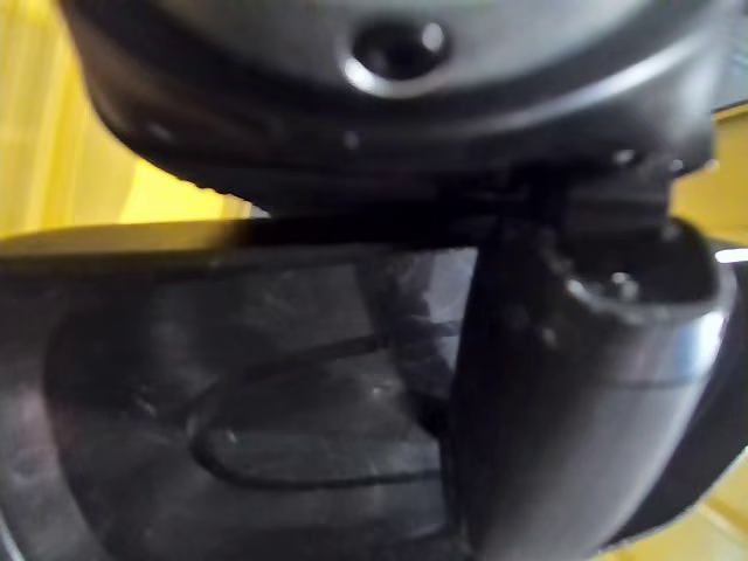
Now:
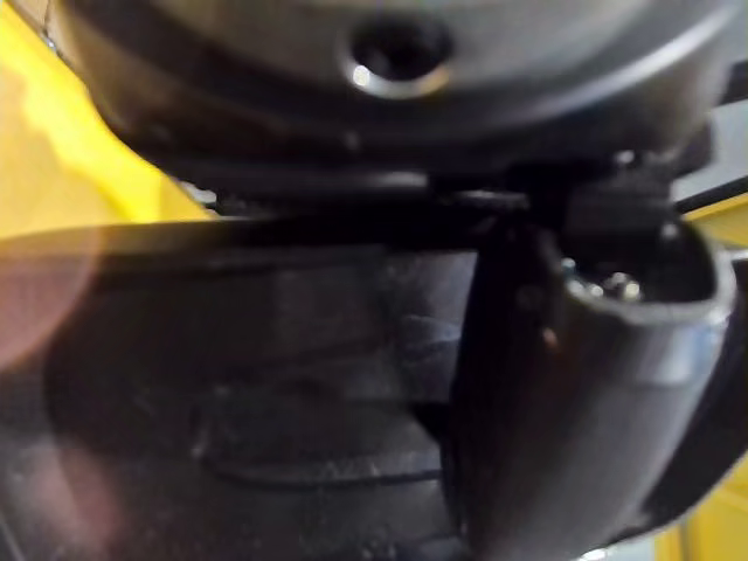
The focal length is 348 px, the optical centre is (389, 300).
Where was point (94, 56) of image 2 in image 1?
on the gripper
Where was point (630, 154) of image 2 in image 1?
on the gripper
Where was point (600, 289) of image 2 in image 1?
on the gripper
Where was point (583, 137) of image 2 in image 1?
on the gripper
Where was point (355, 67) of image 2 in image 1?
moved
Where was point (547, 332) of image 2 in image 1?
on the gripper
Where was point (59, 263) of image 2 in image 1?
moved
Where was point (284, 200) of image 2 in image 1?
on the gripper
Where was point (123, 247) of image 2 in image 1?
on the gripper
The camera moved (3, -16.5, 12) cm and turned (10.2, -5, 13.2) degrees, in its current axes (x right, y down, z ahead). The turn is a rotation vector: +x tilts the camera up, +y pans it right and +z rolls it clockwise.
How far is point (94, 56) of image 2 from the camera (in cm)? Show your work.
In image 1: it moves with the camera, so can't triangulate
Estimated depth ≈ 4.4 cm
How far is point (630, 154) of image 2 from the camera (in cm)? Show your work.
In image 1: it moves with the camera, so can't triangulate
Estimated depth ≈ 4.9 cm
